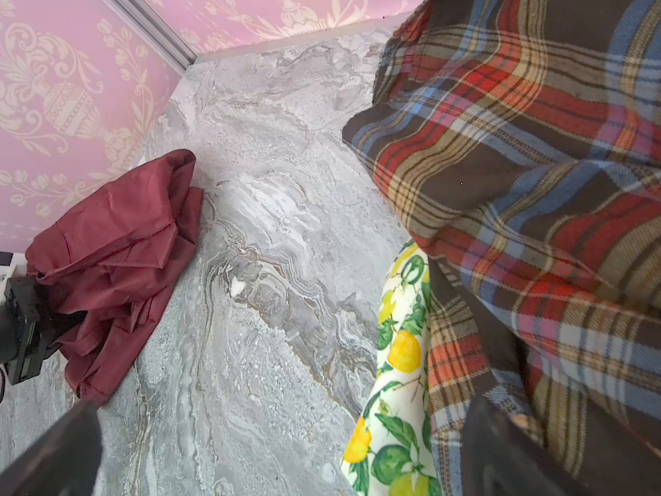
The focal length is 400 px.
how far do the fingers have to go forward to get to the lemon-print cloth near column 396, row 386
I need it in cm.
Around 9.3 cm to go.
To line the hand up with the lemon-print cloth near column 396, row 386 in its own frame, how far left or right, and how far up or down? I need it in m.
Move the gripper 0.068 m to the right and 0.106 m down.
